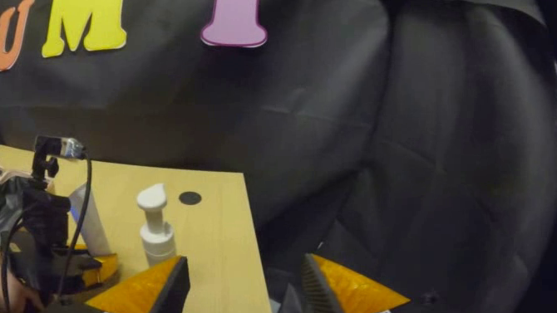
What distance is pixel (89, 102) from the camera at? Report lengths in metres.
Roughly 0.628 metres.
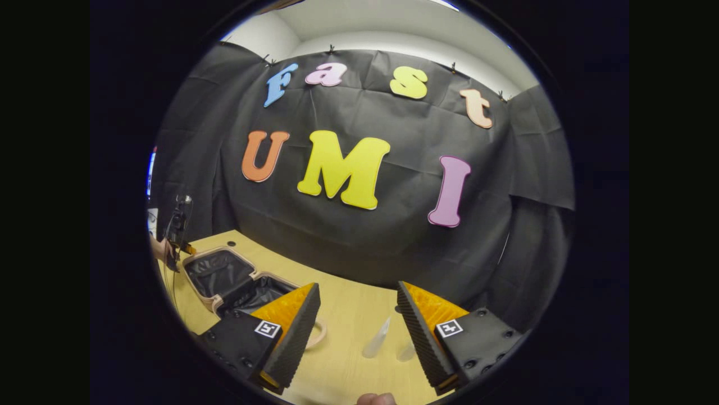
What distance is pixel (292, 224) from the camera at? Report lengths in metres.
Roughly 0.822 metres.
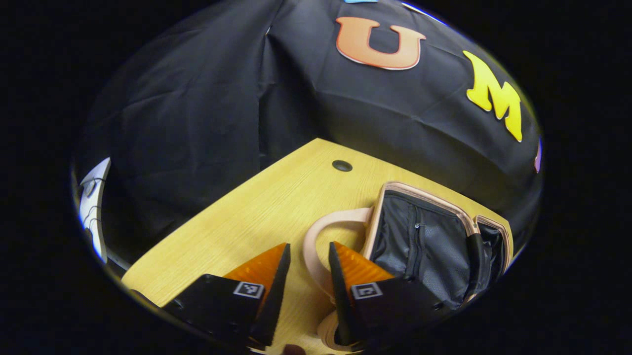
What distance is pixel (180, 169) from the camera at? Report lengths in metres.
Roughly 0.307 metres.
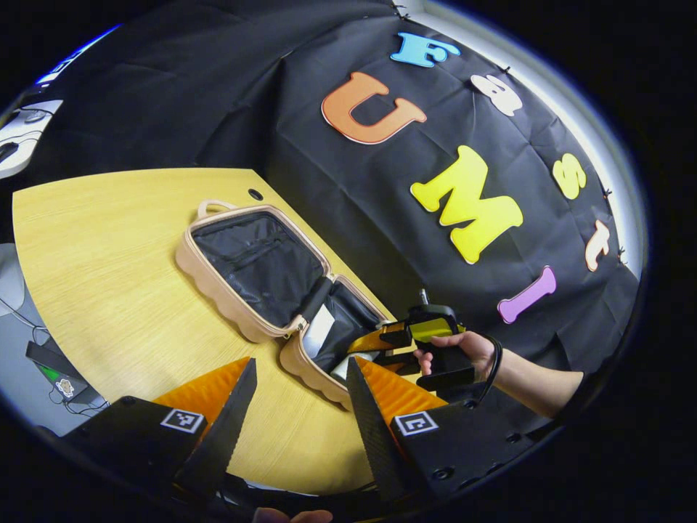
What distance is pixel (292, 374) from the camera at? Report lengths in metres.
Roughly 0.284 metres.
